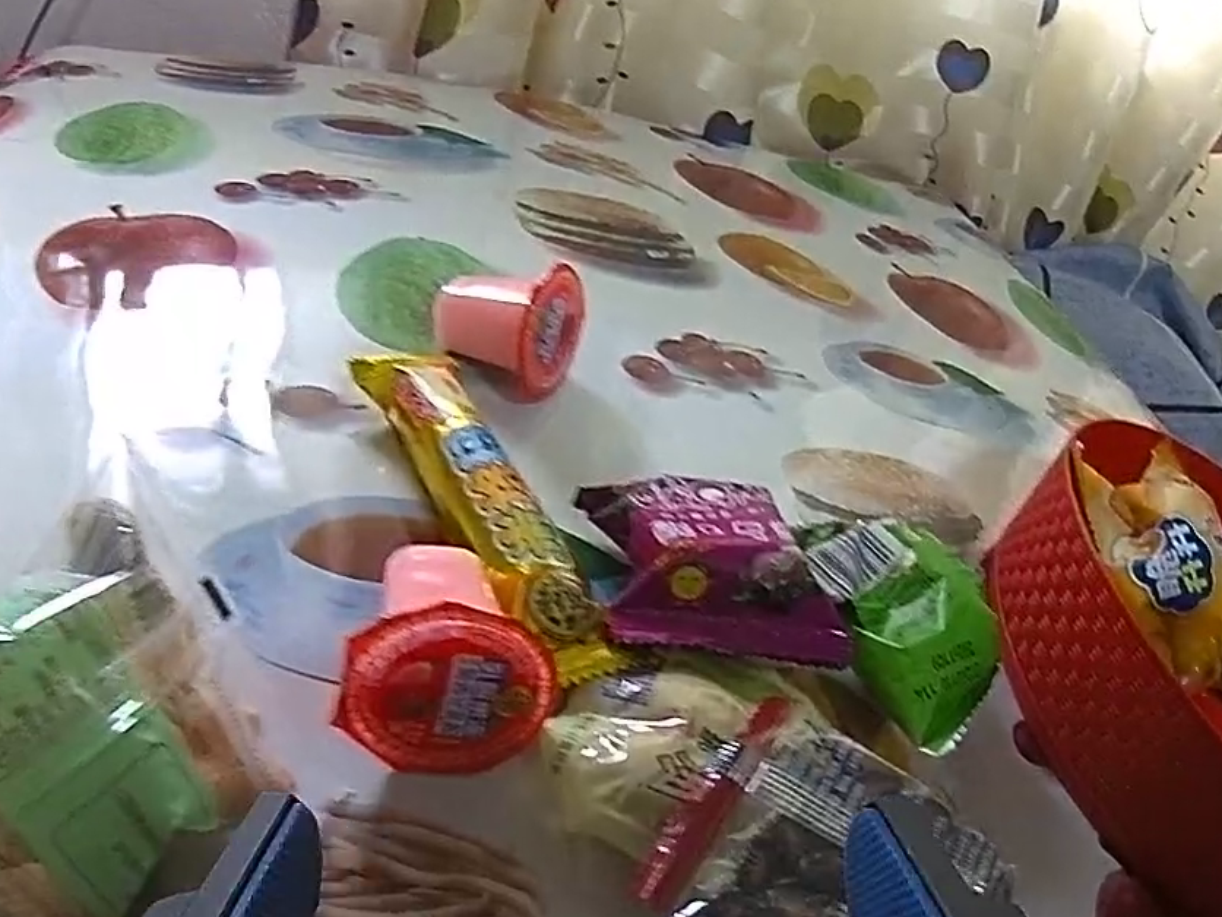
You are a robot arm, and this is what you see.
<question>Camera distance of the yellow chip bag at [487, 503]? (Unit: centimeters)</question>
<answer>22.9 cm</answer>
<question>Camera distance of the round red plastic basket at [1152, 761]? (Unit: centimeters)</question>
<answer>21.8 cm</answer>
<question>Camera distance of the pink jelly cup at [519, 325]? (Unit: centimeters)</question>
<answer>28.1 cm</answer>
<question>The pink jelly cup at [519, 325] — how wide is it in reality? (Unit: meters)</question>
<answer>0.050 m</answer>
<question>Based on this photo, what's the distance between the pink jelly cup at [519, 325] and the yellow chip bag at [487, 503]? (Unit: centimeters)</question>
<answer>8.1 cm</answer>
